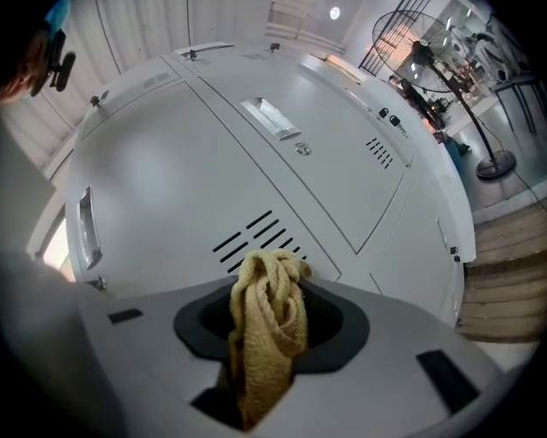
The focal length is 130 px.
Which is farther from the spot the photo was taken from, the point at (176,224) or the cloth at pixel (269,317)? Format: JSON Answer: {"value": "point at (176,224)"}
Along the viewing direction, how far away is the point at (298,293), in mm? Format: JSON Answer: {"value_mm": 88}
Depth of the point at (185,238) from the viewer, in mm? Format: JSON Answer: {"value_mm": 105}
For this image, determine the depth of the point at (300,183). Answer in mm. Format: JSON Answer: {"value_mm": 142}
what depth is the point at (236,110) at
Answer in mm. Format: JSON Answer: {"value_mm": 152}
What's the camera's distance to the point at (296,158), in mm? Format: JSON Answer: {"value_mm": 150}
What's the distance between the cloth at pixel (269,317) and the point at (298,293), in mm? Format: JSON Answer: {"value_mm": 28}
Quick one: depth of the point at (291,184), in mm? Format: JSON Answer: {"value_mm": 140}
